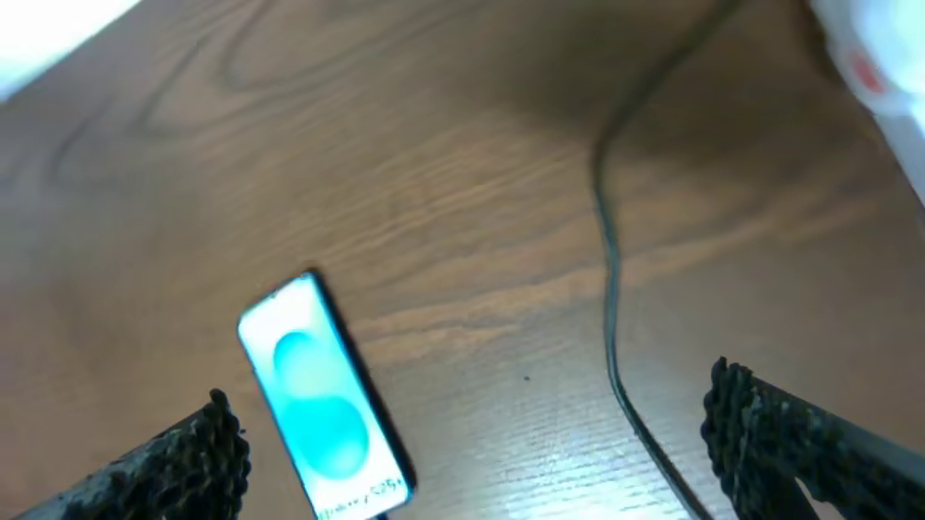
[INFO] lateral correction for the phone located at (x=325, y=405): left
[INFO] end effector approach offset of the blurred socket located at (x=867, y=52): 13.1 cm
[INFO] the blurred socket located at (x=867, y=52) lateral displacement relative to the gripper: right by 16.1 cm
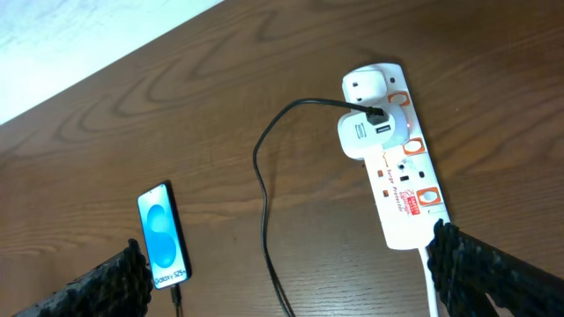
[INFO] lateral correction for the adapter: right
[INFO] end effector approach offset of the adapter: 20.3 cm
[INFO] the strip lateral displacement relative to the gripper: right by 13.0 cm
